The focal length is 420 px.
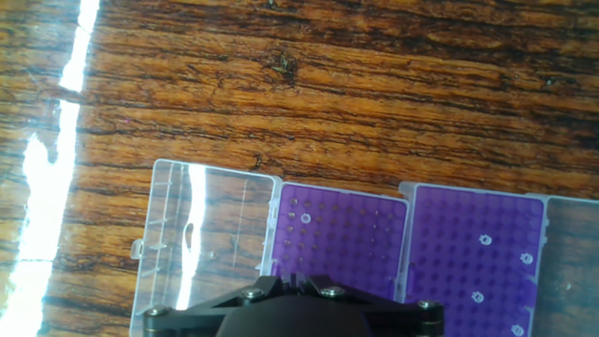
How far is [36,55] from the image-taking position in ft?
1.006

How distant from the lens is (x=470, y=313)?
263 mm

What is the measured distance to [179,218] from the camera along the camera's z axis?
305 millimetres

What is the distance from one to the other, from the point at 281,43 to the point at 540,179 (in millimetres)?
211

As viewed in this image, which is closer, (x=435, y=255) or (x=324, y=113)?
(x=435, y=255)

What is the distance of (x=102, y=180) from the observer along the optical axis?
1.010ft

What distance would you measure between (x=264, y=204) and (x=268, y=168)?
0.027 m

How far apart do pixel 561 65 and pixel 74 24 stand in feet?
1.155

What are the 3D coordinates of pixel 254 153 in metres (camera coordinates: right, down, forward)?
(-0.036, -0.009, 0.308)

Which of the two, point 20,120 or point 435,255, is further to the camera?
point 20,120

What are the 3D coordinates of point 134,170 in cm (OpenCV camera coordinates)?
(-12.3, 0.4, 30.8)

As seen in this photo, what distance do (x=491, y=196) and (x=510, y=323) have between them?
0.261 ft

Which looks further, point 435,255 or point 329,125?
point 329,125

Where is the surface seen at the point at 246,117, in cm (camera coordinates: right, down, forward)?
(-4.1, -3.5, 30.7)

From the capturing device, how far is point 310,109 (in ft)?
1.008

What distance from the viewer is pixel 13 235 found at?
30.8 centimetres

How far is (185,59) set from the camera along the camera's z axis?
307 millimetres

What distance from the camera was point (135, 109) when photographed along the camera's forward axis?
307mm

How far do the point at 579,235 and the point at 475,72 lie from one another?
0.139 metres

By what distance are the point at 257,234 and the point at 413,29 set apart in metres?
0.186

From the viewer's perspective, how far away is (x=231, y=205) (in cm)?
30.7
